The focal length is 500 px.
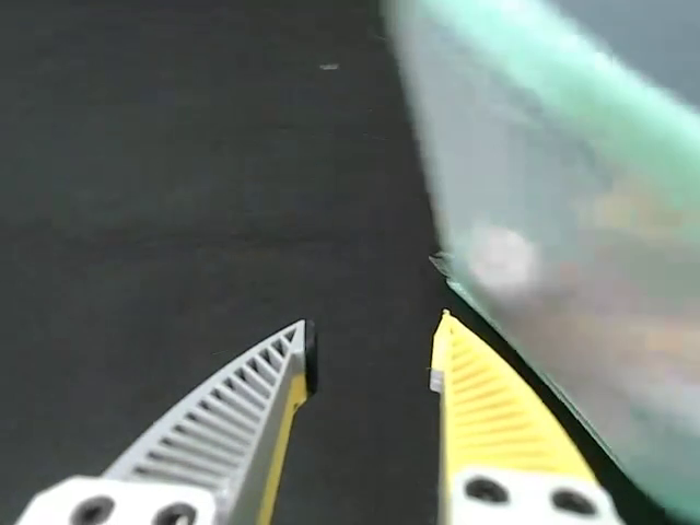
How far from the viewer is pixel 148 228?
28.3 centimetres

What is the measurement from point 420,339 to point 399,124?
0.129 m

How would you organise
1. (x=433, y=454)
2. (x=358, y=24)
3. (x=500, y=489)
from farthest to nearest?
1. (x=358, y=24)
2. (x=433, y=454)
3. (x=500, y=489)

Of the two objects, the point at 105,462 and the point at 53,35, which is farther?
the point at 53,35

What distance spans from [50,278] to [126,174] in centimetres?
7.2

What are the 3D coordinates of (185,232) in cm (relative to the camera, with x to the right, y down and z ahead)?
(-8.6, -1.3, 28.0)

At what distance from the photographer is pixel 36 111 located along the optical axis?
1.050 ft

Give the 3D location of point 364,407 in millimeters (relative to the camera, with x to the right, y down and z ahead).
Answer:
(13, 74, 243)

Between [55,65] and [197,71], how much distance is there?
10.0 centimetres

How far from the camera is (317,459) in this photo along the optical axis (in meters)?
0.237

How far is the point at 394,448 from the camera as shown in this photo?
0.777ft

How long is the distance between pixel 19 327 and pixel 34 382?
0.106ft

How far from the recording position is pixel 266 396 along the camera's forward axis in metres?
0.106

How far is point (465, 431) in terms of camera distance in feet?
0.304

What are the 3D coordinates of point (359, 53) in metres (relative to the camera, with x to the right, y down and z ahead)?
(0.013, -0.128, 0.315)

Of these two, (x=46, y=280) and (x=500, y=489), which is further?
(x=46, y=280)

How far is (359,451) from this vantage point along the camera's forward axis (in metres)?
0.237

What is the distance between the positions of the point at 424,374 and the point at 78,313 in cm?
18.6

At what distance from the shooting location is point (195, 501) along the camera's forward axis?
0.239 ft

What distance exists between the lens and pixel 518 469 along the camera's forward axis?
0.082 m

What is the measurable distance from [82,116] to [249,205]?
12.8cm

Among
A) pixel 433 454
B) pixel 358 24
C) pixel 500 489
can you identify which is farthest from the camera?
pixel 358 24

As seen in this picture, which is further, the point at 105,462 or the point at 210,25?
the point at 210,25
